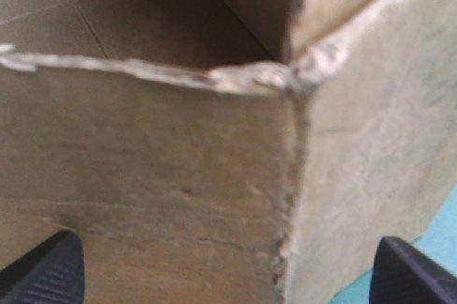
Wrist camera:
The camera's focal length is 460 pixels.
on the wrist cam picture how far up or down is the box at (231, 143) from where the fingers aim
In centimeters, please.
up by 4 centimeters

what is distance of the box at (231, 143) to the camera
In centimeters, please.
about 9 centimeters

